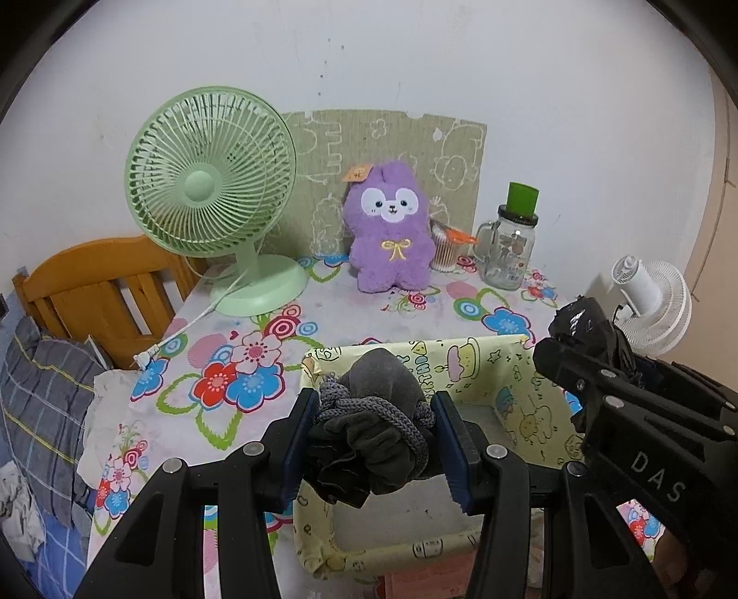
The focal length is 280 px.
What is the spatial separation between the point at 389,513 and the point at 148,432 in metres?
0.28

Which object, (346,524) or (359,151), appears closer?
(346,524)

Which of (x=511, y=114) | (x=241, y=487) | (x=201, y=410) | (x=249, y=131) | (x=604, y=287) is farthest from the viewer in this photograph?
(x=604, y=287)

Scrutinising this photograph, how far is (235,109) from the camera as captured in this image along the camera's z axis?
0.675ft

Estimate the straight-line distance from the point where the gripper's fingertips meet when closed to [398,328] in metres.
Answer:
0.26

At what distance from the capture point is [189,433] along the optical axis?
0.24 metres

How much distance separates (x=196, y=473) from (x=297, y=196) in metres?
0.50

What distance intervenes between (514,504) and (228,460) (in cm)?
7.8

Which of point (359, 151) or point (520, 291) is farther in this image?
point (520, 291)

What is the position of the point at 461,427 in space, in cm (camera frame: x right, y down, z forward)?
(3.1, 3.6, 9.0)

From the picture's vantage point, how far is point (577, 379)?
0.09 m

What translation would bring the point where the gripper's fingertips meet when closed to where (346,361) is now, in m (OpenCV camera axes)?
(-0.019, -0.004, 0.086)

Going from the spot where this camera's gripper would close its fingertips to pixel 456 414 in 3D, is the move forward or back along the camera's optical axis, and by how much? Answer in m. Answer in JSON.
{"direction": "back", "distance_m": 0.033}

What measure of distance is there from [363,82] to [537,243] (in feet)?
1.67

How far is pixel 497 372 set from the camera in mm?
249

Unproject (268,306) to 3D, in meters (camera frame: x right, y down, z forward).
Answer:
(-0.156, -0.023, 0.408)

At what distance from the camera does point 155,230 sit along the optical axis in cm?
26.3

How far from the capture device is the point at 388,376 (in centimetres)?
11.1

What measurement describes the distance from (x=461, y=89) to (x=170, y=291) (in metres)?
0.75

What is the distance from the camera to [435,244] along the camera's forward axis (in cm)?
48.1

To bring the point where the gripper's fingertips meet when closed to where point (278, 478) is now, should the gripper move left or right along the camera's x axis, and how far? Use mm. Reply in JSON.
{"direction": "left", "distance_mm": 26}

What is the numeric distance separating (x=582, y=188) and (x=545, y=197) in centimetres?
12.2

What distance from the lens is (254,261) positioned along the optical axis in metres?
0.42

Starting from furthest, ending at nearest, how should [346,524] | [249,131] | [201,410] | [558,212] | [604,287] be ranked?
[604,287]
[558,212]
[201,410]
[249,131]
[346,524]

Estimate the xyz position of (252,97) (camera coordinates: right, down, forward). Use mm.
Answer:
(-124, -233, 206)

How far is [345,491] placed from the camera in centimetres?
8.8
